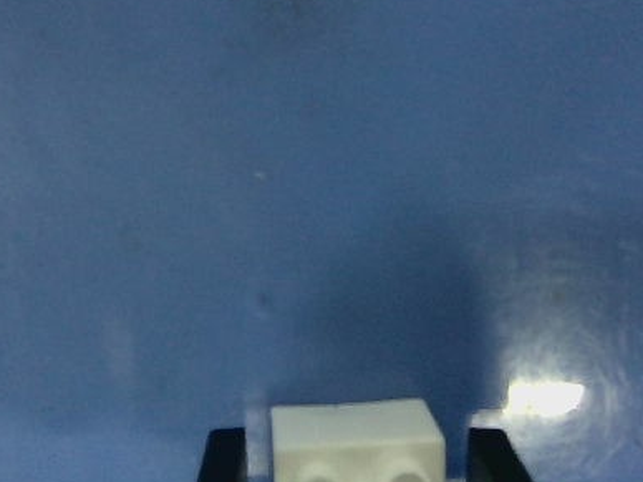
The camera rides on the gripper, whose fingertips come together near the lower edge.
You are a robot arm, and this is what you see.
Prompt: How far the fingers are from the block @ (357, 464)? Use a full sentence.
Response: Measured at the fingertips, my distance to the block @ (357, 464) is 0.5 in.

